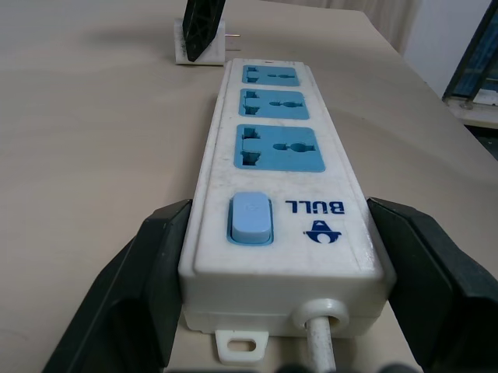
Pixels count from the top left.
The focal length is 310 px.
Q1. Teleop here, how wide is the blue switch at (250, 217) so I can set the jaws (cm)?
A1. 1.2 cm

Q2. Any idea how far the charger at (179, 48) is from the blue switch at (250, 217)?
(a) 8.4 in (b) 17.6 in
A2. (a) 8.4 in

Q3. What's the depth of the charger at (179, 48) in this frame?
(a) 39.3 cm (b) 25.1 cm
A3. (b) 25.1 cm

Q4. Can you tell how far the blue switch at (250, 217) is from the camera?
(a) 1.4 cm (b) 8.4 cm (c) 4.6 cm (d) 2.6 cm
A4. (b) 8.4 cm

